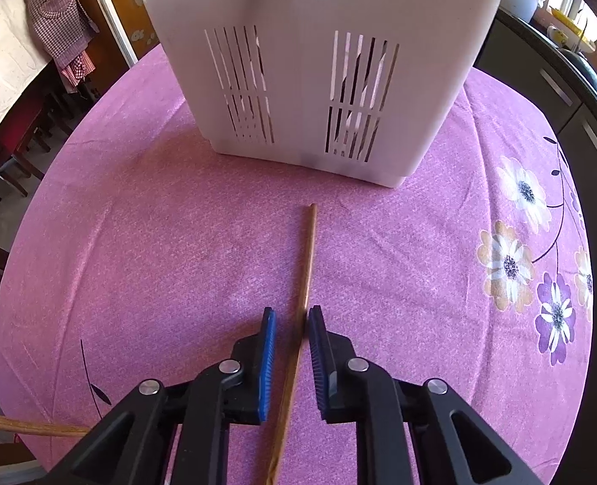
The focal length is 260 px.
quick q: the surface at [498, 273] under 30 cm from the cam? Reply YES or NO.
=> YES
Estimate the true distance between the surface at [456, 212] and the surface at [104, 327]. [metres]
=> approximately 0.240 m
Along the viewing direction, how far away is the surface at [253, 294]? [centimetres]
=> approximately 13.3 cm
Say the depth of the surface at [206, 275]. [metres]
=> approximately 0.137 m
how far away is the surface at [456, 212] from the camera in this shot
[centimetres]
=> approximately 15.0 cm
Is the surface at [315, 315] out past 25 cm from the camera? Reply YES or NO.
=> NO
